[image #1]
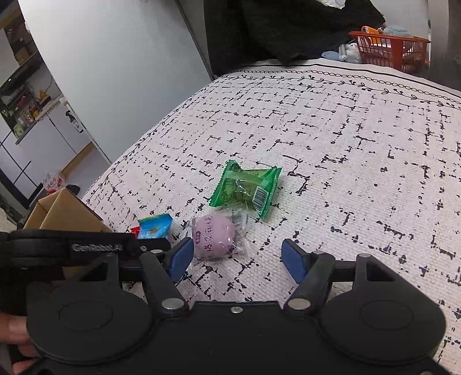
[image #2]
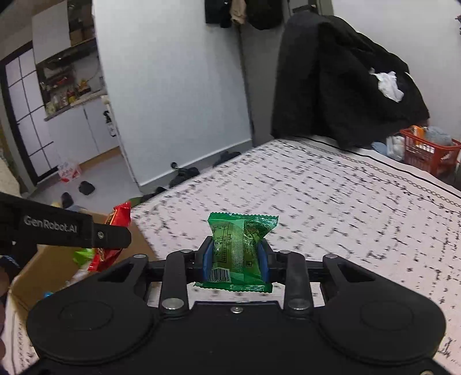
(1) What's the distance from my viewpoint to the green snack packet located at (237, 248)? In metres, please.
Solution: 0.125m
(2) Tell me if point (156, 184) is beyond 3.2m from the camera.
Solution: nope
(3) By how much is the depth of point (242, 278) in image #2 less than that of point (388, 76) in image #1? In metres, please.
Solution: 0.136m
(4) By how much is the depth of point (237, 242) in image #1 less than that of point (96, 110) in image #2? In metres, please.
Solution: 1.677m
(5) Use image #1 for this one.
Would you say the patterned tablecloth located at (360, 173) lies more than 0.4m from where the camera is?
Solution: nope
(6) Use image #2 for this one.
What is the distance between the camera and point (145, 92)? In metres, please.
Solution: 1.110m
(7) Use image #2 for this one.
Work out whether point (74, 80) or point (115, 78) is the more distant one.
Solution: point (74, 80)
